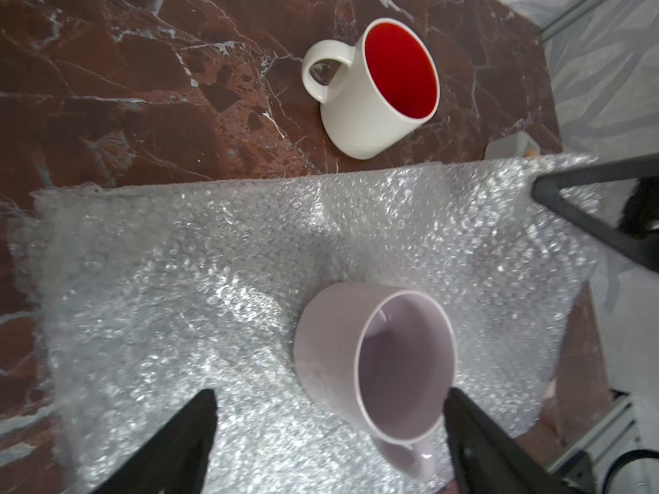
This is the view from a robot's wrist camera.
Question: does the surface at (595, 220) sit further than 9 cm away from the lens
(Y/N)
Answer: Y

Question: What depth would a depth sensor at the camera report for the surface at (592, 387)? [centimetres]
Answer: 48.2

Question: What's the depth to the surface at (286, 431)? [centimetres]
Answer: 22.4

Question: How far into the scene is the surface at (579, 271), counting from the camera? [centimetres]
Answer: 20.9

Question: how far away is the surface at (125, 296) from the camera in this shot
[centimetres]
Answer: 18.6

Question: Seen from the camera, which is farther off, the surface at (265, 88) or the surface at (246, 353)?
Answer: surface at (265, 88)

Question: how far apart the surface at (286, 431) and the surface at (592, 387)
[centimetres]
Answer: 56.2

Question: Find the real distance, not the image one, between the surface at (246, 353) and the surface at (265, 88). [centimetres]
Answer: 22.0

